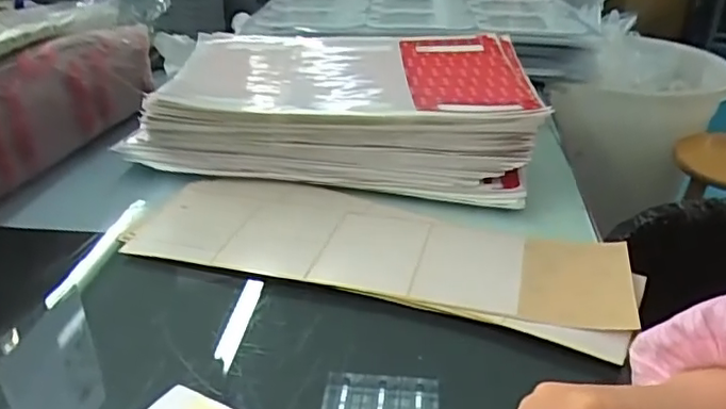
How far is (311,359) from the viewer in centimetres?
35.3

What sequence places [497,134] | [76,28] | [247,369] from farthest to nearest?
[76,28], [497,134], [247,369]

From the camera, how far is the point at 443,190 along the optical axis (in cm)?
49.8

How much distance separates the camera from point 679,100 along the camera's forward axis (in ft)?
4.751

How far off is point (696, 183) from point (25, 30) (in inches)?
54.18

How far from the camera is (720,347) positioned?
10.60 inches

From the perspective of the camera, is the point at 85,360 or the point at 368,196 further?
the point at 85,360

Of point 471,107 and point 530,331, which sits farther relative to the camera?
point 471,107

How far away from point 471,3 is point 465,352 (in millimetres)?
645

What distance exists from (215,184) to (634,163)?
48.45 inches

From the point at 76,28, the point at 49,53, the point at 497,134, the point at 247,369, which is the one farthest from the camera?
the point at 76,28

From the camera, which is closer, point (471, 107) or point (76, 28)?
point (471, 107)

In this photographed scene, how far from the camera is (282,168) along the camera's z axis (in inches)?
20.39

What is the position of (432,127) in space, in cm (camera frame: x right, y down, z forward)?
(5.3, -5.9, 48.3)

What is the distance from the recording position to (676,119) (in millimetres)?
1474

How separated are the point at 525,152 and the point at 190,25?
576mm

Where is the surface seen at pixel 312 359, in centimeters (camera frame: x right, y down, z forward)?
(-2.8, 8.7, 35.3)

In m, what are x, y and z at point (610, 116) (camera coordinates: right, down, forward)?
(0.534, -0.189, 1.361)

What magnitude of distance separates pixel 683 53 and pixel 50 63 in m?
1.656

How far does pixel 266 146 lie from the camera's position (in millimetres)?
509

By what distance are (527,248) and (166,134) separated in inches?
11.67

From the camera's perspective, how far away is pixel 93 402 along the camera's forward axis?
49.83 inches

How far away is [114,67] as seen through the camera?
24.19 inches
